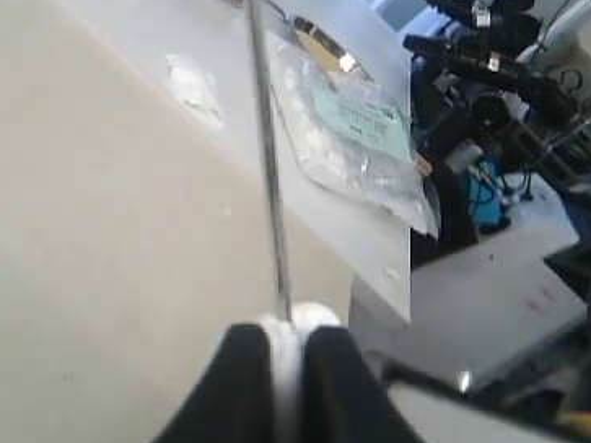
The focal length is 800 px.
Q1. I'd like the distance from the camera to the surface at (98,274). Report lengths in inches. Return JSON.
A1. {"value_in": 21.2}

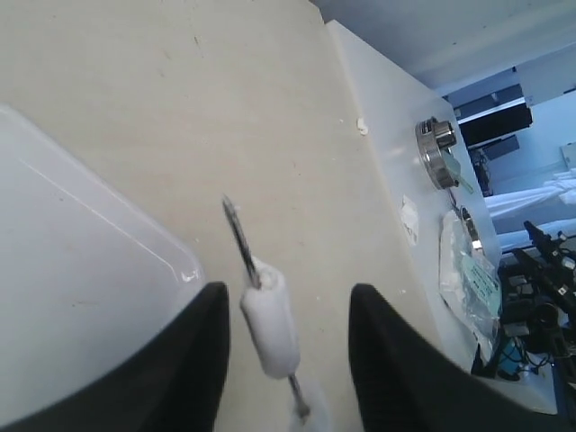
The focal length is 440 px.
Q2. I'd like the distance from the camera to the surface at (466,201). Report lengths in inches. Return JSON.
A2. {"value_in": 61.5}

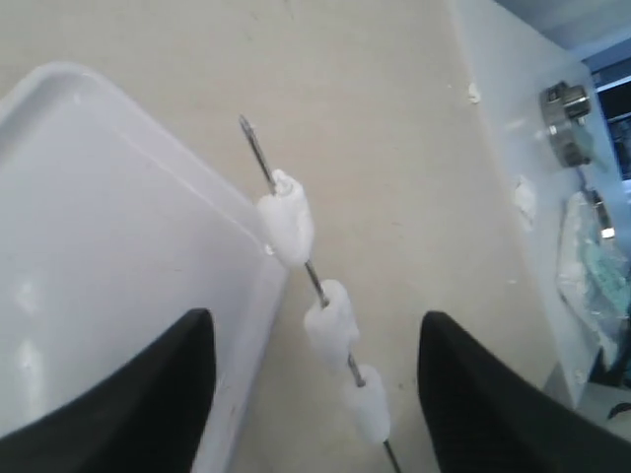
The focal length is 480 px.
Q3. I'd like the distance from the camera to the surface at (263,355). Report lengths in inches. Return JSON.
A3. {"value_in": 12.1}

